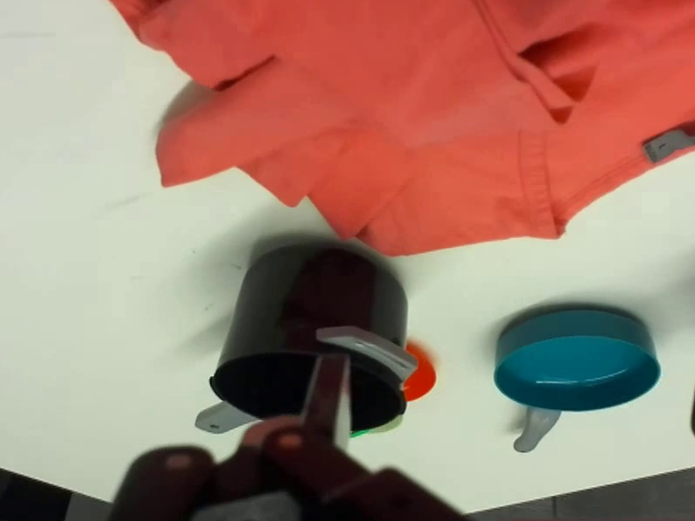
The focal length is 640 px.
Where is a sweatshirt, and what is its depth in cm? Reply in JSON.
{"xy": [400, 106], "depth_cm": 29.4}
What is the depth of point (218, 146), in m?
0.322
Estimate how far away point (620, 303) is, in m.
0.451
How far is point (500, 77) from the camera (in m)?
0.290
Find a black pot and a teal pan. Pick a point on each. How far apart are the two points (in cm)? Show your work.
Black pot: at (320, 306), depth ≈ 36.9 cm
Teal pan: at (573, 366), depth ≈ 51.4 cm
Gap in the image plane ≈ 19.4 cm
Depth gap = 51.4 − 36.9 = 14.5 cm
Distance = √(gap in the image plane² + depth gap²) = √(19.4² + 14.5²) = 24.2 cm
